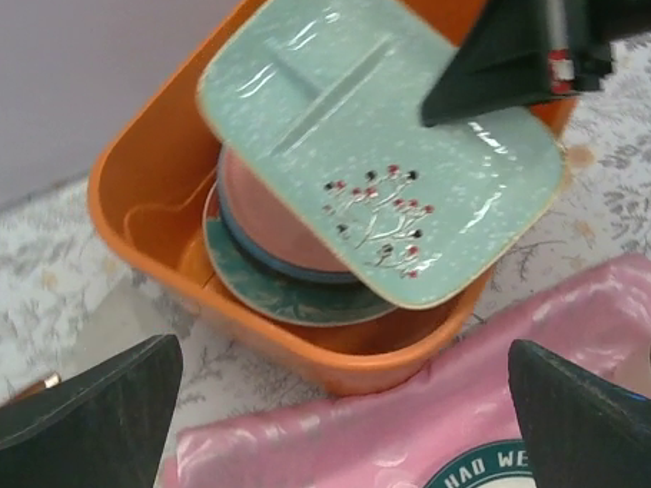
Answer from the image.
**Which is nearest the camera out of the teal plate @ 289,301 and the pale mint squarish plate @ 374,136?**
The pale mint squarish plate

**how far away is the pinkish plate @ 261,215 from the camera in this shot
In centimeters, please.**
46.4 cm

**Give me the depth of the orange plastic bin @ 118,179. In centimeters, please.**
41.1 cm

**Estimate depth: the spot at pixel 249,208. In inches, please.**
18.4 in

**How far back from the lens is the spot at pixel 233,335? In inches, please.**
18.5 in

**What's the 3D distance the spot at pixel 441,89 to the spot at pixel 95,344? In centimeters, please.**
37.5 cm

